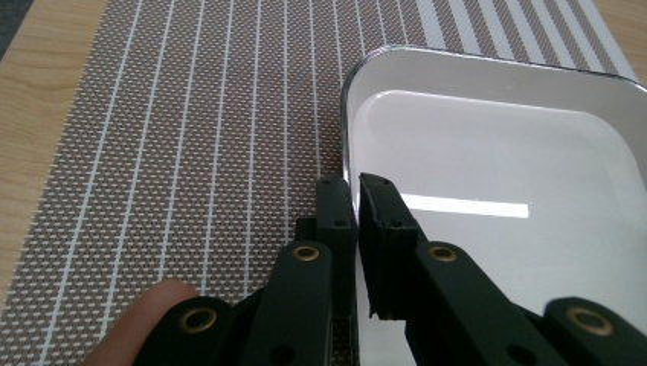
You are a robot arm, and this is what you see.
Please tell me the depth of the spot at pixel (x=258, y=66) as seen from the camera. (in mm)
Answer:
I'd say 143 mm.
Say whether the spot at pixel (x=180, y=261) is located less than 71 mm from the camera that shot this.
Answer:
No.
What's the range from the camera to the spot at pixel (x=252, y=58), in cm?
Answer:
Maybe 14.4 cm.
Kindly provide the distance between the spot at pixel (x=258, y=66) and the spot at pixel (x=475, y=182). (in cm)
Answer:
About 10.3 cm.
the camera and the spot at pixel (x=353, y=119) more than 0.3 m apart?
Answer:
No.
